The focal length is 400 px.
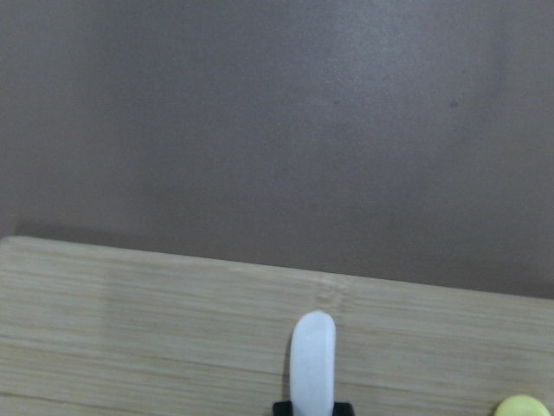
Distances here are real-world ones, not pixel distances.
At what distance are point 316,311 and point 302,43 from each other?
12.5 centimetres

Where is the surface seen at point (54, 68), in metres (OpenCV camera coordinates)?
(-0.109, -0.068, 0.195)

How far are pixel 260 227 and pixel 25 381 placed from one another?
11.7 cm

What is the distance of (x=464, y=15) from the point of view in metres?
0.193

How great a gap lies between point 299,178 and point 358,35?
75 millimetres

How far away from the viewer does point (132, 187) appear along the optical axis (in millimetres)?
189

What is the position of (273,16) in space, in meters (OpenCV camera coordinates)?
(-0.002, -0.092, 0.194)

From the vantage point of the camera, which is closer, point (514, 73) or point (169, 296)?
point (169, 296)

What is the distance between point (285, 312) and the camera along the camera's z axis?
16.5cm

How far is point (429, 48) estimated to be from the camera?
0.630 feet

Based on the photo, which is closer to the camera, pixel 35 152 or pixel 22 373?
pixel 22 373

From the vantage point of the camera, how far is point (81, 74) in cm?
19.4

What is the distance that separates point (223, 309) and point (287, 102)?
0.100 metres

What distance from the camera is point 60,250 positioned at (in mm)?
170

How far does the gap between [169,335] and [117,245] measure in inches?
2.01

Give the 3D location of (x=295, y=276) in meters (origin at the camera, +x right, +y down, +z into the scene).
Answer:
(0.007, 0.029, 0.167)

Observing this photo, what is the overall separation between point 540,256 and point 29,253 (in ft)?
0.743

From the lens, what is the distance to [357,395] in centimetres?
16.2

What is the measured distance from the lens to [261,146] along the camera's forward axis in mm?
190

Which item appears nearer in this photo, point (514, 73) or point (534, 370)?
point (534, 370)

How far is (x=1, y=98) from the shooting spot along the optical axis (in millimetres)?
194
